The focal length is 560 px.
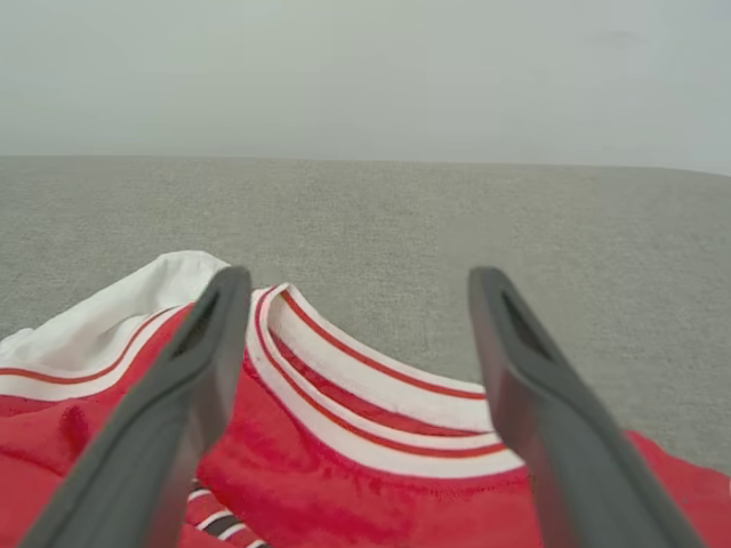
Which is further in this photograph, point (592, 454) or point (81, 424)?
point (81, 424)

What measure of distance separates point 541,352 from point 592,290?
0.270 metres

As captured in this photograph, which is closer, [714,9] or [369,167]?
[369,167]

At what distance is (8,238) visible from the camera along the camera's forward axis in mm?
373

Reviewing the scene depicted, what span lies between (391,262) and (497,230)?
0.085 meters

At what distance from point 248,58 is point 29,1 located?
24.0 centimetres

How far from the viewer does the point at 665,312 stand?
324 millimetres

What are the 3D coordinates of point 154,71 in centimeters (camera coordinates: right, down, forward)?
(-23.5, -22.7, 60.7)

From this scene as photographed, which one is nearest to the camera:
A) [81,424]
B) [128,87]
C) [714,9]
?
[81,424]

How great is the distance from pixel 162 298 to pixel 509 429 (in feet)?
0.843

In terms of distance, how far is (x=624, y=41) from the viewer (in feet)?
1.857

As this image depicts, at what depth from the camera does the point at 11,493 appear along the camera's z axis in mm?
204

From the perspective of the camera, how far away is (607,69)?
583mm

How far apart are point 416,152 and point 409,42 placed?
4.94 inches

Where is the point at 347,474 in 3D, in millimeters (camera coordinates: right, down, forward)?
(-7, 82, 232)

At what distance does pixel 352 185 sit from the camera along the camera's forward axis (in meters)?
0.440

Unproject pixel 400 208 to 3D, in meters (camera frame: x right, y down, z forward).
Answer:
(0.025, -0.049, 0.408)

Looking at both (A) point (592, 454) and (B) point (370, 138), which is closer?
(A) point (592, 454)

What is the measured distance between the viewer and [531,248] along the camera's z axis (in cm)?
36.7

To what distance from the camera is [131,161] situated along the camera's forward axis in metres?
0.486

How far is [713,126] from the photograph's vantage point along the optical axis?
615 millimetres

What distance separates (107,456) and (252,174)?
0.410 metres

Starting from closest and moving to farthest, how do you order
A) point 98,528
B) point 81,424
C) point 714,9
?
point 98,528 → point 81,424 → point 714,9
